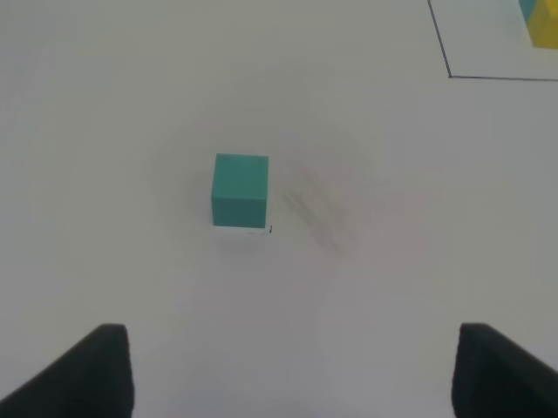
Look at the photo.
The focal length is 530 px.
Q1. For this frame, decide whether the end effector is aligned with the teal cube at column 239, row 191 to within 3.1cm.
A1. no

Q2. Give me the range from the camera to the teal cube at column 239, row 191. Measure in centimetres.
A2. 37.5cm

